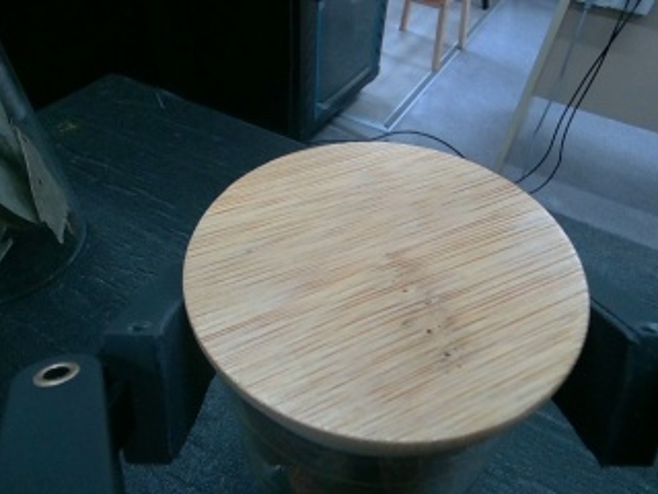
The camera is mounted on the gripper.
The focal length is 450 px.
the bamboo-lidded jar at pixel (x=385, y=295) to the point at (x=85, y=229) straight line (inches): 6.3
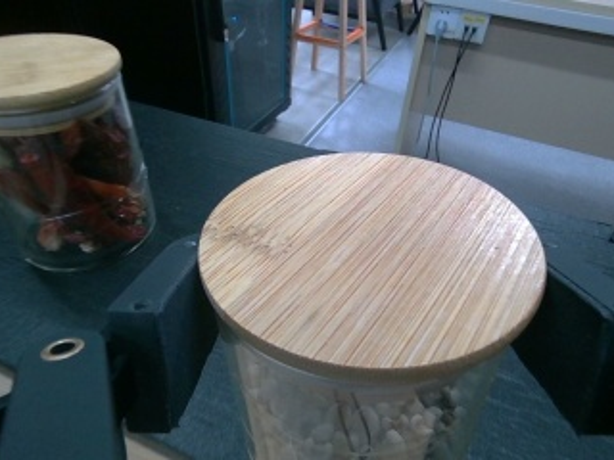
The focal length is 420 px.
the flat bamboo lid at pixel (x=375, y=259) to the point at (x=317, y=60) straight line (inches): 107.1
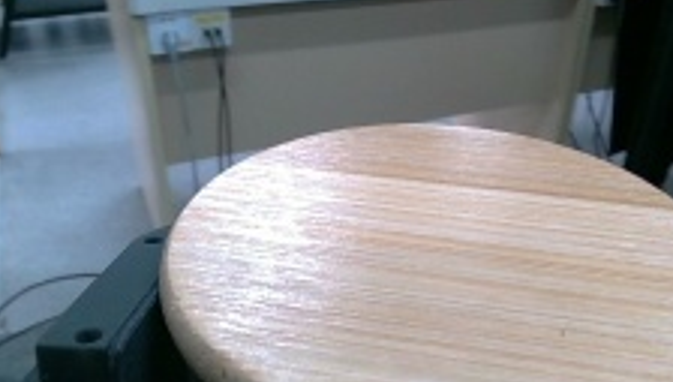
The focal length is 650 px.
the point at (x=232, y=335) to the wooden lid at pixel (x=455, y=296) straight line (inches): 0.9
